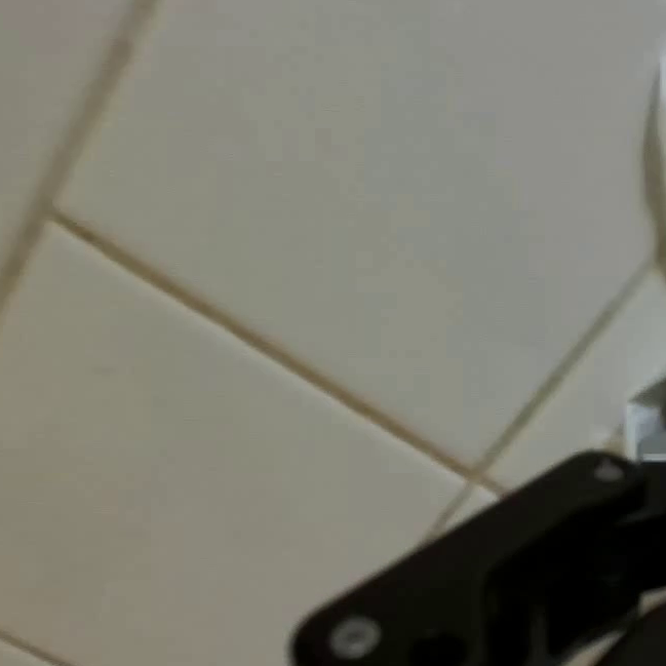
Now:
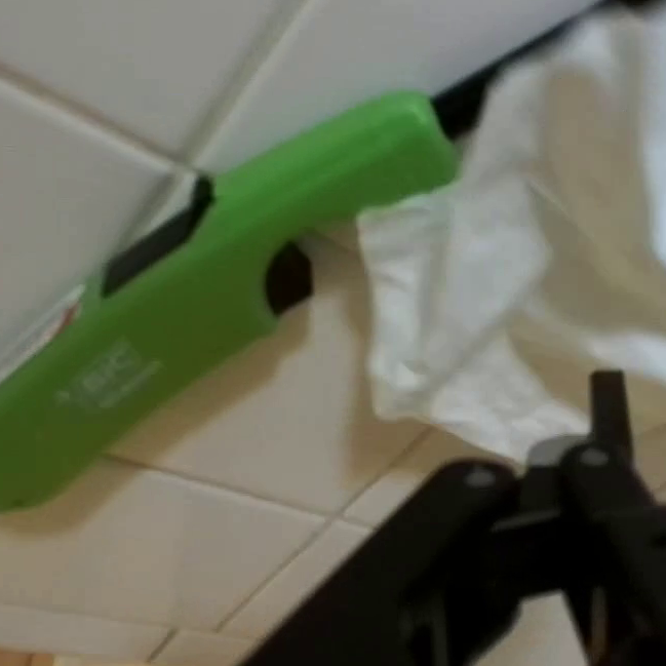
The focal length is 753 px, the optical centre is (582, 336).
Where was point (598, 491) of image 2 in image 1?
on the gripper
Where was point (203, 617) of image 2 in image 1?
out of view
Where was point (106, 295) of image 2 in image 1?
out of view
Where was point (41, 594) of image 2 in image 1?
out of view
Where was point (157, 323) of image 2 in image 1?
out of view
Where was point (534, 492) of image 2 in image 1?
on the gripper
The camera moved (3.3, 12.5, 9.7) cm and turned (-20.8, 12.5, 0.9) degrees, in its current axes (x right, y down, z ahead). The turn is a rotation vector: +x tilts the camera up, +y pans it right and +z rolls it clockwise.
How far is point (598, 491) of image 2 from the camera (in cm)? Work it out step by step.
Match in image 1: it moves with the camera, so can't triangulate
Depth: about 11.6 cm
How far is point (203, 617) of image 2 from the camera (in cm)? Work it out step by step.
Match in image 1: out of view, so can't triangulate
Depth: about 31.9 cm
